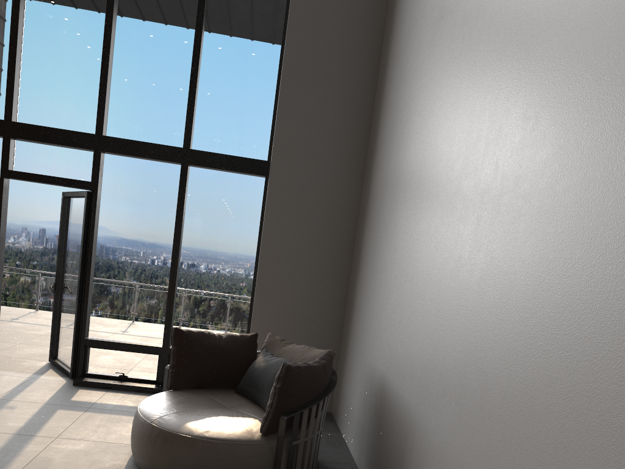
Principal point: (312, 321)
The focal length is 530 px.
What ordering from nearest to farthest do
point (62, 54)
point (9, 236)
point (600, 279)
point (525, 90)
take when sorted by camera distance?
point (600, 279)
point (525, 90)
point (62, 54)
point (9, 236)

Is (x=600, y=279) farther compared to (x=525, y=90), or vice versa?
(x=525, y=90)

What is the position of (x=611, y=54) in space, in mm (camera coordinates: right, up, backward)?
(908, 812, -1623)

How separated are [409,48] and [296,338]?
2.85 m

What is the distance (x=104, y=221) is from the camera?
549 centimetres

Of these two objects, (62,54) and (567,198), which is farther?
(62,54)

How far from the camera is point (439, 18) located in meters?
3.47

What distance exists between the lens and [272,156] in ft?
17.5

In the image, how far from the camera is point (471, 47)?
282 centimetres

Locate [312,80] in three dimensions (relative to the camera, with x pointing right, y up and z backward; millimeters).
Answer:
(-3, 2383, -5280)

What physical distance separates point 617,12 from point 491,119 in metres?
0.85

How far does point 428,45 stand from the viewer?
12.0ft

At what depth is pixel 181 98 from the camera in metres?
5.43

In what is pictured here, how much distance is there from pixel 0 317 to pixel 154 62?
18.1 ft

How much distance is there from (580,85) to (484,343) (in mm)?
1008

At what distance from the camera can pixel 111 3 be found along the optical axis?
5159mm

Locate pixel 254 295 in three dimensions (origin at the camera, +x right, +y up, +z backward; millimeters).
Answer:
(-615, 277, -5640)

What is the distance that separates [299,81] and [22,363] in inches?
169

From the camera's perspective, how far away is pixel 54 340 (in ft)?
20.3

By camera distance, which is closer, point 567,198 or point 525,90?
point 567,198

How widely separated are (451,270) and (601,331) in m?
1.24

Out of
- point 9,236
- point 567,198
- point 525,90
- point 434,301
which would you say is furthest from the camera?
point 9,236

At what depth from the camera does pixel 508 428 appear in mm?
1964
